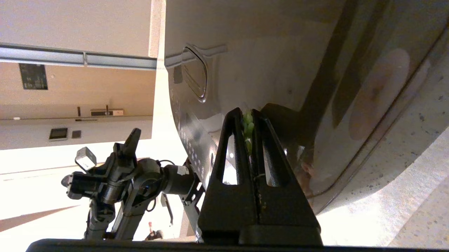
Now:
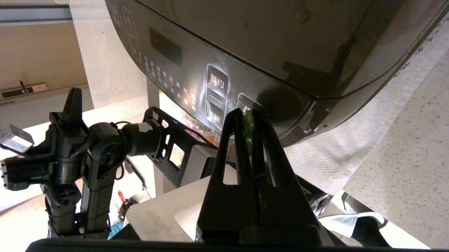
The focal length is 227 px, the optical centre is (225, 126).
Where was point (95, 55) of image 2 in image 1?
[163, 98]
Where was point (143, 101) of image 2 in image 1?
hidden
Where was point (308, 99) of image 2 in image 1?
moved
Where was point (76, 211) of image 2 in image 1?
[107, 230]
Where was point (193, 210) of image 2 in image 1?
out of view
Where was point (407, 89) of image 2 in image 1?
[412, 200]
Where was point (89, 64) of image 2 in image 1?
[157, 105]
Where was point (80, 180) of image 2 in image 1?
[119, 203]
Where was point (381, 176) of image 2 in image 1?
out of view
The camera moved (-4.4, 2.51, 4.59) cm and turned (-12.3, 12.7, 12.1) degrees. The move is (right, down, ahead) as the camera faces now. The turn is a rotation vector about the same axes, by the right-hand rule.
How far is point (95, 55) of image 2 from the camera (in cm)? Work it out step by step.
Match in image 1: (163, 98)
Lens distortion: small
With the camera's turn undone = (163, 98) rotated by (12.3, -12.7, -12.1) degrees = (89, 63)
Shift in y = 63 - 55 = 8 px, too small to triangulate
Depth by eye ≈ 90.7 cm
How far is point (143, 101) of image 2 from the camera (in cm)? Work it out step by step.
Match in image 1: hidden, so can't triangulate
Depth by eye ≈ 72.2 cm
